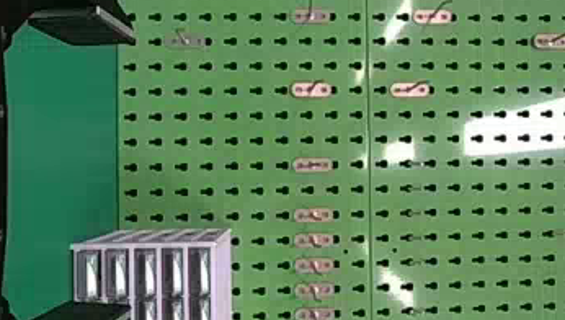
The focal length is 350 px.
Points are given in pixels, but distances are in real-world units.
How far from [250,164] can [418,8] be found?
465 mm

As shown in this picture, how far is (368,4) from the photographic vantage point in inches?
28.13

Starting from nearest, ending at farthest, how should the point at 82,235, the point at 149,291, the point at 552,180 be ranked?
1. the point at 149,291
2. the point at 82,235
3. the point at 552,180

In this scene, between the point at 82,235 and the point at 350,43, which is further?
the point at 350,43

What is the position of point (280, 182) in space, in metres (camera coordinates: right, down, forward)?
(-0.004, 0.044, 0.704)

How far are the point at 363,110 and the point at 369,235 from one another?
254 mm

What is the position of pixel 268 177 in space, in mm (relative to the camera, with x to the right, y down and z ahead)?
(-26, 35, 705)

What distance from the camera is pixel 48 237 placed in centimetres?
50.9

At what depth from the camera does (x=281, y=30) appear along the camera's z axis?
0.716 m

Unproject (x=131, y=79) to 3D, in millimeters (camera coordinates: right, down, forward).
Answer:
(-297, -159, 717)

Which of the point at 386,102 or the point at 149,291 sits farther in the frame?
the point at 386,102

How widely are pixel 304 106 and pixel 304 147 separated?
8.2 centimetres

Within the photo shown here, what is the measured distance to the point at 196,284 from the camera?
549 mm

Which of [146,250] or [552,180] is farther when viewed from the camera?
[552,180]

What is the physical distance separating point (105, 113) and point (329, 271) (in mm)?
522

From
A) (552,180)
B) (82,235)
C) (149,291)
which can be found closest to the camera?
(149,291)

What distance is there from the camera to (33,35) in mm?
494

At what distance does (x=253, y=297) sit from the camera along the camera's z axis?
2.282 ft

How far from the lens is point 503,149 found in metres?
0.697

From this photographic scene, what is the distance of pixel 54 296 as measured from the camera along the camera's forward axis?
516mm

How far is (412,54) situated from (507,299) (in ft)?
1.768

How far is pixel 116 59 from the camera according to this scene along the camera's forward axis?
2.339 ft

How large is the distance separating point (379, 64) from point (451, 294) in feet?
1.623
